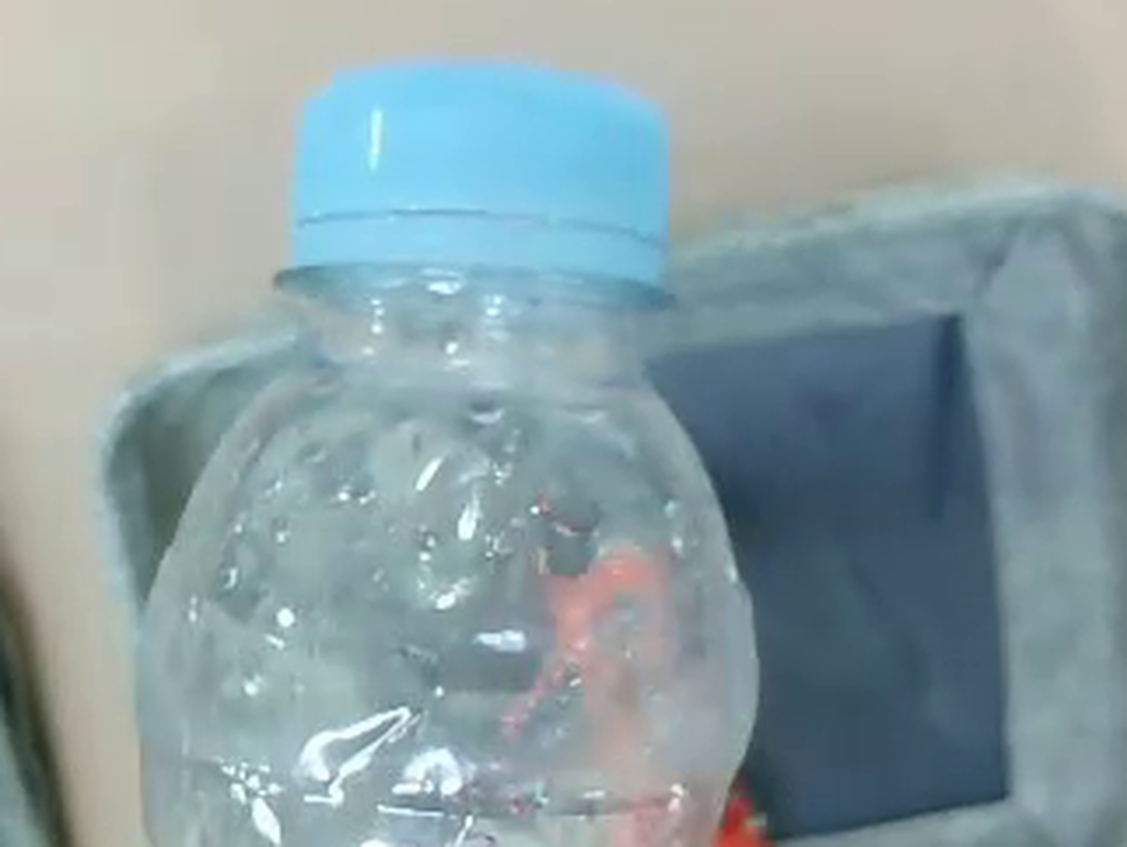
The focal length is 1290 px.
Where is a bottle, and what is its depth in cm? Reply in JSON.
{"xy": [442, 705], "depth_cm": 8.5}
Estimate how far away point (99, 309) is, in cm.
39.0
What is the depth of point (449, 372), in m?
0.092
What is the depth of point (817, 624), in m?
0.377
